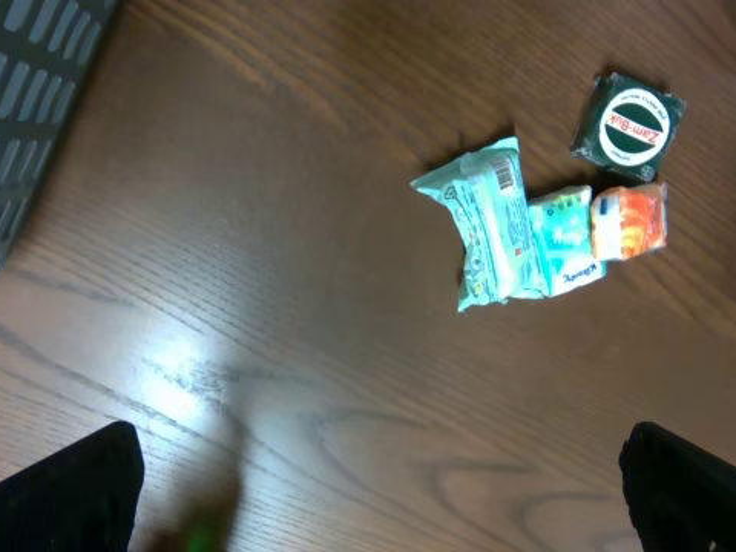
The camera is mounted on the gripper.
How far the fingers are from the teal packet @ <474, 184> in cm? My estimate: 28 centimeters.
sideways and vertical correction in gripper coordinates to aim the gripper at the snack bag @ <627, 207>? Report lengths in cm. Move the gripper 18 centimeters right and 4 centimeters down.
